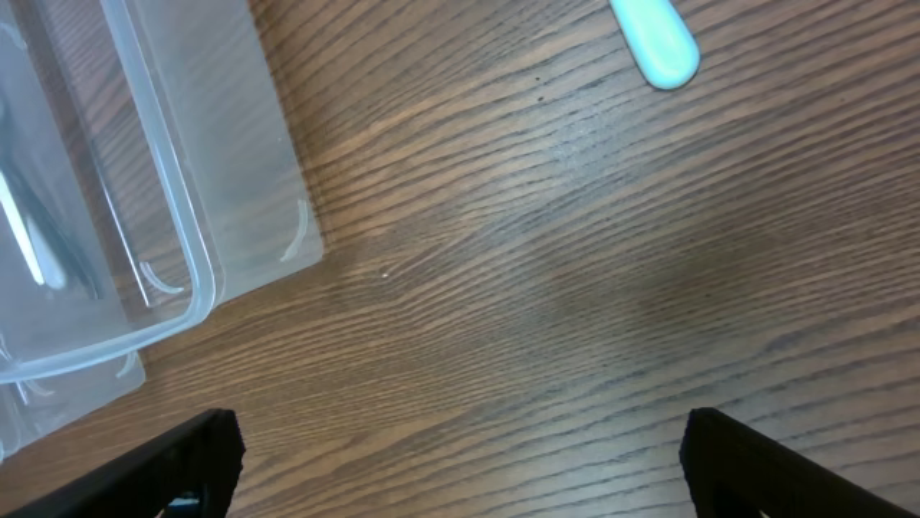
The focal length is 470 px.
how far sideways is the pale blue handle at column 654, row 36 from the tool tip
(Unit: cm)

right by 8.2 centimetres

Where is the pale blue handle at column 654, row 36 vertically relative to where my hand is pointing, in the wrist camera image (cm)?

up by 7.5 centimetres

Tell me whether the jaws would still fall short of the pale blue handle at column 654, row 36 once pushed 7 centimetres along their axis. Write 1 for yes and 0 for no.

1

